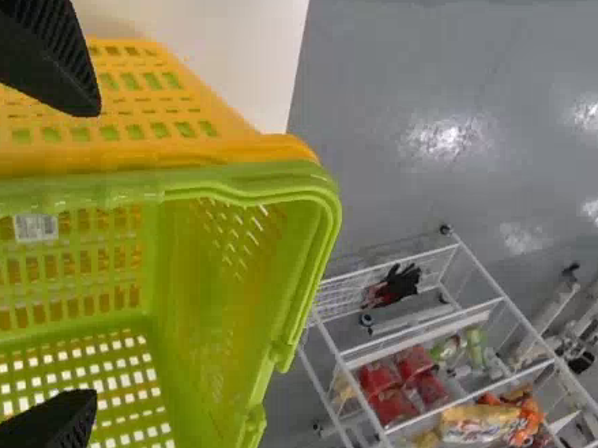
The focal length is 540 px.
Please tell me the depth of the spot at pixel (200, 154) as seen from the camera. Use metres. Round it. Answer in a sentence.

The camera is 0.2 metres from the spot at pixel (200, 154).

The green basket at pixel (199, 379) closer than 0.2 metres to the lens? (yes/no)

No.

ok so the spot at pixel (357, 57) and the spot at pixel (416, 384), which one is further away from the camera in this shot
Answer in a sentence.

The spot at pixel (416, 384) lies farther out.

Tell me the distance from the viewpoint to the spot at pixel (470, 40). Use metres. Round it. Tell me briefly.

1.5 metres, roughly.

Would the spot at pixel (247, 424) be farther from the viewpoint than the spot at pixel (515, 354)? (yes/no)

No.

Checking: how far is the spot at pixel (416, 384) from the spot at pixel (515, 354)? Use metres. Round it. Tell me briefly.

Approximately 2.1 metres.

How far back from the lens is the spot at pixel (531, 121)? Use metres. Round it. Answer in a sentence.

Its depth is about 1.9 metres.

